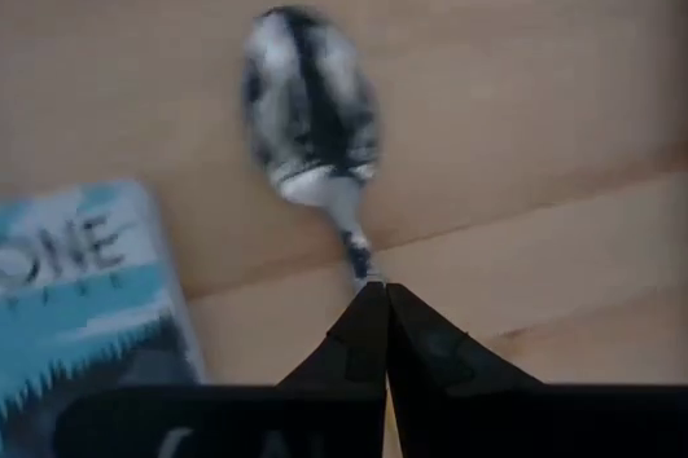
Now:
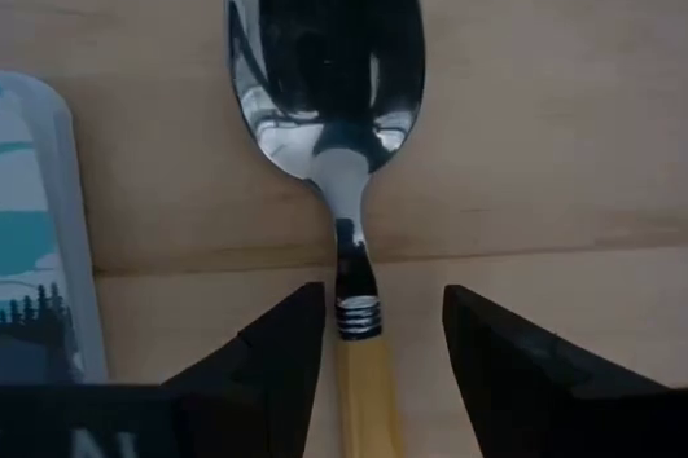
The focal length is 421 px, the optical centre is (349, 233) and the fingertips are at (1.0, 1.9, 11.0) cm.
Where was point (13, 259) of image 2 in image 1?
[139, 296]
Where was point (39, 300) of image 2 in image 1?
[159, 320]
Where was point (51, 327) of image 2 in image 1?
[169, 338]
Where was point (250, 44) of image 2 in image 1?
[262, 129]
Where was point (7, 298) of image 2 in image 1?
[139, 323]
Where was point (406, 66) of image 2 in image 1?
[363, 117]
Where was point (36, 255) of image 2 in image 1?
[153, 291]
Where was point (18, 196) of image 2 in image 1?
[138, 255]
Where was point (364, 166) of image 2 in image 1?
[354, 186]
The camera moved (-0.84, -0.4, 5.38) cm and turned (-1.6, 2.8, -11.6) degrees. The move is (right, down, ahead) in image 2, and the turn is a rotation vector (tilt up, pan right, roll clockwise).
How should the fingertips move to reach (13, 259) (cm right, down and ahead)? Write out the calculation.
In image 1: (139, 296)
Lens distortion: small
Without the rotation = (139, 296) rotated by (1.6, -2.8, 11.6) degrees = (106, 239)
Disparity in x = 106 - 13 = 93 px
Pixels from centre = 106 - 349 = -243 px
Depth = (focal length · move right - pixels from centre · move ahead) / disparity = (421 · (-0.84) - (-243) · 5.38) / 93 = (-353.64 - (-1307.34)) / 93 = 953.7 / 93 = 10.3 cm
Right of the camera = (x - centre x) · depth / focal length = (13 - 349) · 10.3 / 421 = -8.2 cm
Down from the camera = (y - centre y) · depth / focal length = (259 - 233) · 10.3 / 421 = 0.6 cm
From the fingertips = (right, down, depth) - fingertips = (-8.2, 0.6, 10.3) - (1.0, 1.9, 11.0) = (-9.2, -1.3, -0.7) cm
If I closed now, would that point be between the fingertips? no
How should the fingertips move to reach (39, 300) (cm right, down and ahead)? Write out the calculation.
In image 1: (159, 320)
Lens distortion: small
Without the rotation = (159, 320) rotated by (1.6, -2.8, 11.6) degrees = (122, 267)
Disparity in x = 122 - 39 = 83 px
Pixels from centre = 122 - 349 = -227 px
Depth = (focal length · move right - pixels from centre · move ahead) / disparity = (421 · (-0.84) - (-227) · 5.38) / 83 = (-353.64 - (-1221.26)) / 83 = 867.62 / 83 = 10.5 cm
Right of the camera ≈ -7.9 cm
Down from the camera ≈ 1.7 cm
From the fingertips = (right, down, depth) - fingertips = (-7.9, 1.7, 10.5) - (1.0, 1.9, 11.0) = (-8.9, -0.2, -0.5) cm
If I closed now, would that point be between the fingertips? no
